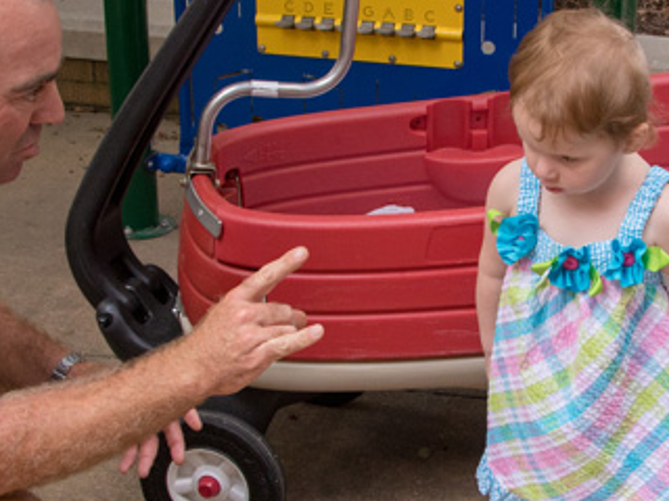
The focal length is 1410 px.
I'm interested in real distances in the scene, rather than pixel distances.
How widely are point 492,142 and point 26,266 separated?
4.35 ft

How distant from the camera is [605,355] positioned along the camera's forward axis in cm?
202

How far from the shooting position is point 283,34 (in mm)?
3331

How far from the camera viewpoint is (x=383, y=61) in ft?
10.8

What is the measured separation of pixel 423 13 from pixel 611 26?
1314 mm

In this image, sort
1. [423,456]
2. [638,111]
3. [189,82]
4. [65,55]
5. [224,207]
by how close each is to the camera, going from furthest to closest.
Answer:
[65,55] > [189,82] > [423,456] > [224,207] > [638,111]

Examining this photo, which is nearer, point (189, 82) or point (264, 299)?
point (264, 299)

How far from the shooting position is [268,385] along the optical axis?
2423 millimetres

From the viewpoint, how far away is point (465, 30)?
3209 mm

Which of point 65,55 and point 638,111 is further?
point 65,55

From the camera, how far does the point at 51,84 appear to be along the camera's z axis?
1.91 m

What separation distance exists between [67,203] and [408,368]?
172 cm

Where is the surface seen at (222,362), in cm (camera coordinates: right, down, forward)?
(-15, 15, 184)

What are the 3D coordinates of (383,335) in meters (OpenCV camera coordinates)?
(0.08, 0.14, 2.34)

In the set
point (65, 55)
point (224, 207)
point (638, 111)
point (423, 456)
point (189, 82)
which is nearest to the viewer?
point (638, 111)

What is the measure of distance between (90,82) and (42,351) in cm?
222

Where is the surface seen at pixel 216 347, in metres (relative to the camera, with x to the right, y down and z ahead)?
(-0.15, 0.13, 1.84)

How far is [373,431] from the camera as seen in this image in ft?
9.36

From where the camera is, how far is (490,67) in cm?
324

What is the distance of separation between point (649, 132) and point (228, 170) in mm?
928

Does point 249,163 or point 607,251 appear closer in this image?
point 607,251

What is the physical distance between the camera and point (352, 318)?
2330 millimetres

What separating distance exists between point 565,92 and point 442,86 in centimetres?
145
